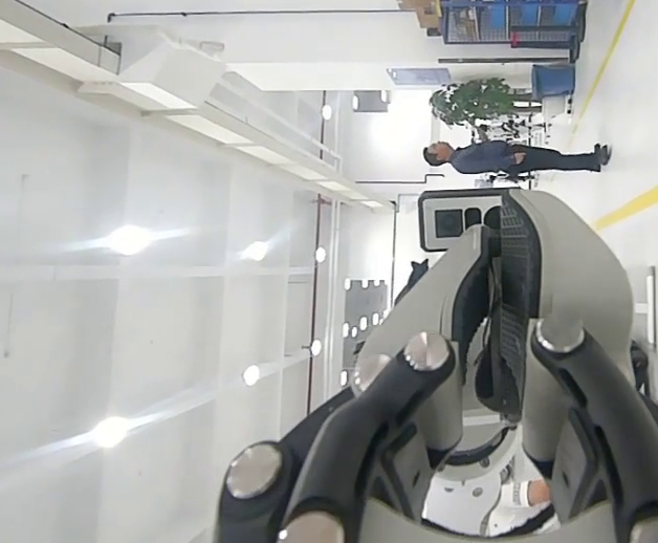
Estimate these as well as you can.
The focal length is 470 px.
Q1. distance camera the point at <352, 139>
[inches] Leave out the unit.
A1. 297.2

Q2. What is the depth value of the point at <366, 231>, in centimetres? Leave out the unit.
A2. 770.1

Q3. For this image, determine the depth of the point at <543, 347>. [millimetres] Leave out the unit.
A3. 80

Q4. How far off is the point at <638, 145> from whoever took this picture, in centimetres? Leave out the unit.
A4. 254.1

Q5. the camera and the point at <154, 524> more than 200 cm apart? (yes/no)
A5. Yes.

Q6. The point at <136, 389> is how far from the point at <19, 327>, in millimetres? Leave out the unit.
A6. 1098

